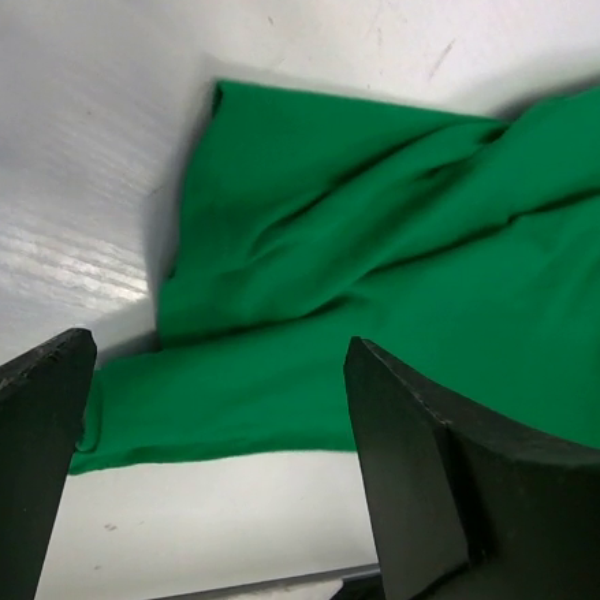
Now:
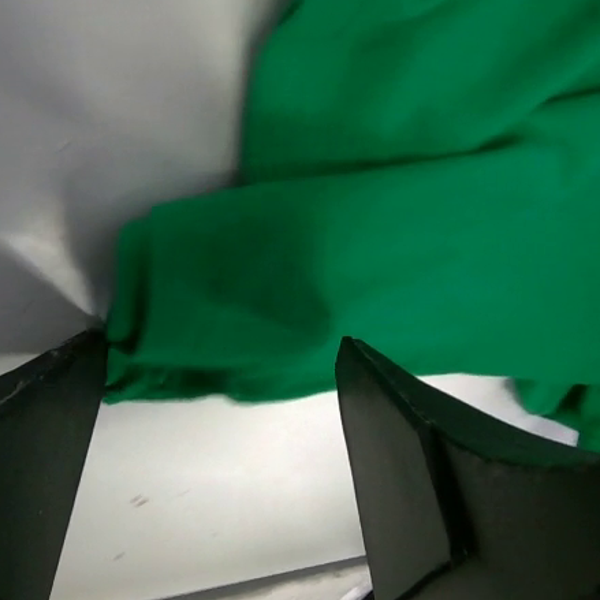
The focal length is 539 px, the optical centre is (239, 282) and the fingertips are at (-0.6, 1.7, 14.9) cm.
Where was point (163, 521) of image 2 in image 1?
[128, 542]
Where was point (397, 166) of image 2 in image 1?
[257, 329]
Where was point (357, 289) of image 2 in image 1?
[240, 397]
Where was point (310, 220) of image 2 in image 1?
[204, 358]
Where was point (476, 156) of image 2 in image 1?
[311, 317]
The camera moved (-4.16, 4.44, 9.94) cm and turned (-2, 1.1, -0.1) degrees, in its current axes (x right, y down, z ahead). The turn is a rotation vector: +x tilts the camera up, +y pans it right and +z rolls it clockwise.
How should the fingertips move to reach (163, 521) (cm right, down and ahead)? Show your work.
Same point in image 1: (128, 542)
Lens distortion: small
With the camera's turn undone = (128, 542) rotated by (2, -1.1, 0.1) degrees = (119, 520)
Shift in x = 119 − 163 = -44 px
Pixels from centre = 119 − 239 = -120 px
Depth = (focal length × move right − pixels from centre × move ahead) ÷ shift = (539 × (-4.16) − (-120) × 9.94) ÷ (-44) = (-2242.24 − (-1192.8)) ÷ (-44) = -1049.44 ÷ (-44) = 23.9 cm
Right of the camera = (x − centre x) × depth ÷ focal length = (163 − 239) × 23.9 ÷ 539 = -3.4 cm
Down from the camera = (y − centre y) × depth ÷ focal length = (521 − 282) × 23.9 ÷ 539 = 10.6 cm
From the fingertips = (right, down, depth) − fingertips = (-3.4, 10.6, 23.9) − (-0.6, 1.7, 14.9) = (-2.8, 8.9, 9.0) cm
Between the fingers? no
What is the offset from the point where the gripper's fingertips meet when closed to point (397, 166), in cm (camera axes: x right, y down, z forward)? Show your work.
Same point in image 1: (257, 329)
Lens distortion: small
With the camera's turn undone = (257, 329) rotated by (2, -1.1, 0.1) degrees = (247, 310)
Shift in x = 247 − 397 = -150 px
Pixels from centre = 247 − 239 = 8 px
Depth = (focal length × move right − pixels from centre × move ahead) ÷ shift = (539 × (-4.16) − 8 × 9.94) ÷ (-150) = (-2242.24 − 79.52) ÷ (-150) = -2321.76 ÷ (-150) = 15.5 cm
Right of the camera = (x − centre x) × depth ÷ focal length = (397 − 239) × 15.5 ÷ 539 = 4.5 cm
Down from the camera = (y − centre y) × depth ÷ focal length = (166 − 282) × 15.5 ÷ 539 = -3.3 cm
From the fingertips = (right, down, depth) − fingertips = (4.5, -3.3, 15.5) − (-0.6, 1.7, 14.9) = (5.1, -5.0, 0.6) cm
Between the fingers? no
